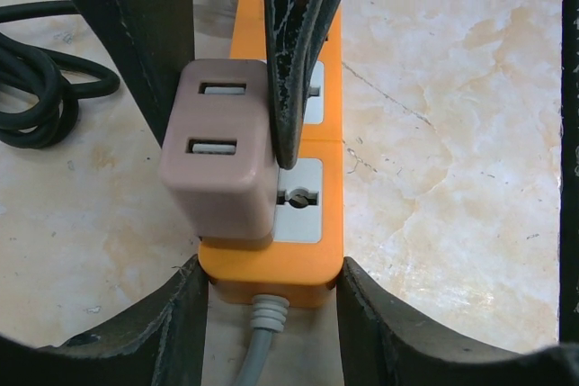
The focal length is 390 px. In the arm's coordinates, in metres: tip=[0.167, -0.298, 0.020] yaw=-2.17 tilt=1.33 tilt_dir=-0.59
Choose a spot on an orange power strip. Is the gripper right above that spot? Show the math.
Orange power strip: pixel (289, 270)
Where the gripper would land: (273, 266)
Error right in the picture ≈ 0.007 m
Error up in the picture ≈ -0.010 m
Picture right, in the arm's axes = (cos(yaw), sin(yaw)) = (cos(-2.17), sin(-2.17)) = (-0.564, -0.826)
Picture up, in the arm's axes = (-sin(yaw), cos(yaw)) = (0.826, -0.564)
Move = error right × picture right + error up × picture up = 0.007 × (-0.564, -0.826) + (-0.010) × (0.826, -0.564) = (-0.012, 0.000) m
Target = tip + move = (0.167, -0.298) + (-0.012, 0.000) = (0.155, -0.298) m
Distance to move = √((-0.012)² + 0.000²) = 0.012 m
Lined up (within 0.02 m)? 0.012 < 0.02, so yes
